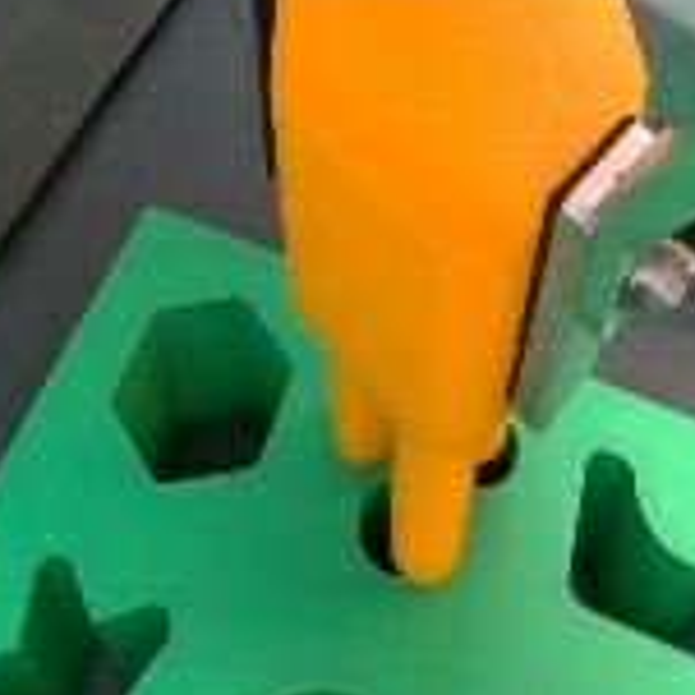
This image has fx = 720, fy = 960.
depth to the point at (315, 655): 7.0 in.
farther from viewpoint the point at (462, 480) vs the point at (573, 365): The point at (462, 480).
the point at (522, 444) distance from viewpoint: 8.2 in.
